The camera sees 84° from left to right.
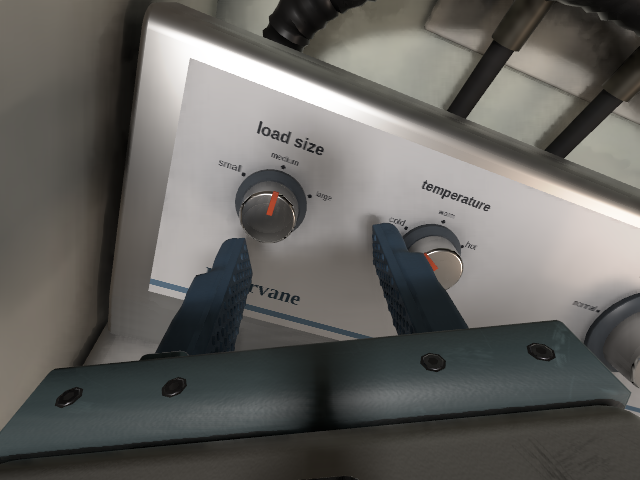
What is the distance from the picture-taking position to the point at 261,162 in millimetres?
184

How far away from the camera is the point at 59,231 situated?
0.166 meters

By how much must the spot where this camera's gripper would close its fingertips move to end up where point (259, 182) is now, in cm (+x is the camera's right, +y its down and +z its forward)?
(-2.7, -3.4, 1.7)

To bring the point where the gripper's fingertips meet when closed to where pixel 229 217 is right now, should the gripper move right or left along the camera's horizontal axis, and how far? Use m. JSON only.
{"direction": "left", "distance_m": 0.046}

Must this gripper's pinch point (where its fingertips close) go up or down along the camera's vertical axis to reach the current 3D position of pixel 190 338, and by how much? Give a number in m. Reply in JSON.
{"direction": "down", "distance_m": 0.023}

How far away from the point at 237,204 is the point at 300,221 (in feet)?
0.113

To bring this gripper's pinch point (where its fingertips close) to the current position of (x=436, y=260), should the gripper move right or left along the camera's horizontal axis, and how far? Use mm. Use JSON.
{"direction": "right", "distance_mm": 66}

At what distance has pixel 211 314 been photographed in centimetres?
11.1

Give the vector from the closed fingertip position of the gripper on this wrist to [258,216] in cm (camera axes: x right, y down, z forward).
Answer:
(-2.6, -1.6, 1.0)

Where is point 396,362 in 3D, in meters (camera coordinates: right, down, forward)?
(0.015, 0.024, 0.069)

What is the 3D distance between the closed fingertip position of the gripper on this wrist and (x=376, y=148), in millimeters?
64

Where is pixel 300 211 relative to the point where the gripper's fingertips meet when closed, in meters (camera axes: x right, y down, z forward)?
(-0.006, -0.020, 0.025)

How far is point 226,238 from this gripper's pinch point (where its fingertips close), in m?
0.063

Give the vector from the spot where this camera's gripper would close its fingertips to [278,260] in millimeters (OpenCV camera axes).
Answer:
(-20, 8, 47)

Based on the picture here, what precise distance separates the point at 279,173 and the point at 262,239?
0.115 ft

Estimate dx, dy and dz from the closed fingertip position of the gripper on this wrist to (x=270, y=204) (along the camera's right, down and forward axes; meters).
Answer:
(-0.020, -0.022, 0.007)

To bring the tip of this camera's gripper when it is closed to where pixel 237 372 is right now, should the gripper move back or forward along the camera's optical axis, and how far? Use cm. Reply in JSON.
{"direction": "back", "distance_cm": 9.3}

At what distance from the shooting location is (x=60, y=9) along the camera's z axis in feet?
0.406

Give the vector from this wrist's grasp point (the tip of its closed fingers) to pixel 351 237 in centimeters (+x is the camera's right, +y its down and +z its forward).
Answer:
(2.2, -0.6, 4.1)

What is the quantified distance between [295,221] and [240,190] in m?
0.034
